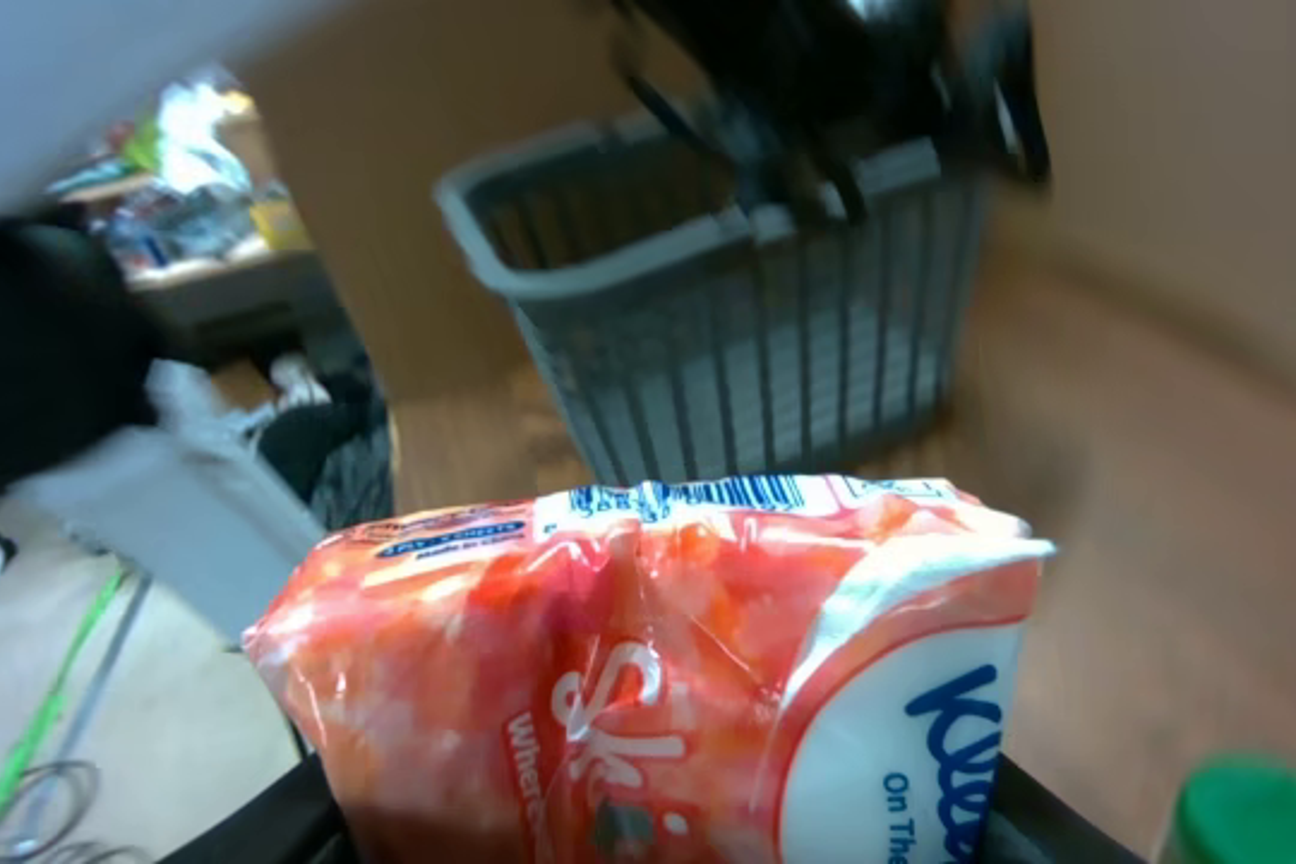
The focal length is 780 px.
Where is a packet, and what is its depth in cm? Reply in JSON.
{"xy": [649, 673], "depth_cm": 6.6}
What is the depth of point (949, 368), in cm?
70.7
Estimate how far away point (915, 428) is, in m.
0.74
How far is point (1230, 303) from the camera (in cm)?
72.2
